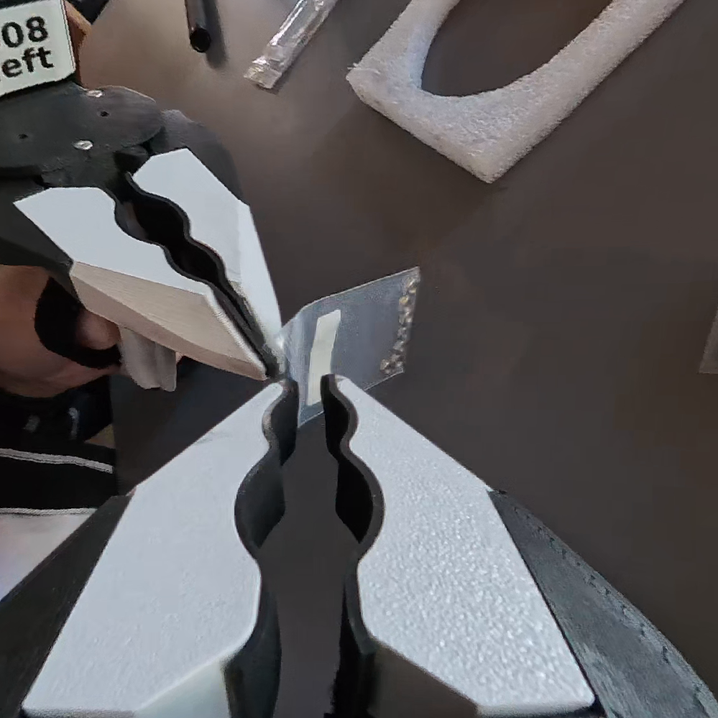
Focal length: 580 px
By my estimate, the bag at (354, 333) is 16.4 centimetres from the camera.
The depth gap between point (530, 507) and the farther black rod at (198, 4) is 33.4 centimetres.
The camera is separated from point (509, 157) by 21.9 centimetres.
The distance separating the bag at (354, 333) and point (680, 29) is roughly 14.8 centimetres.
By my estimate, point (680, 29) is 20.8 centimetres from the camera.
Taking depth into account, point (285, 447) and the black rod at (198, 4) are 48.5 centimetres apart.
The distance from the camera to point (689, 320) exceeds that to point (285, 447) by 3.3 centimetres.
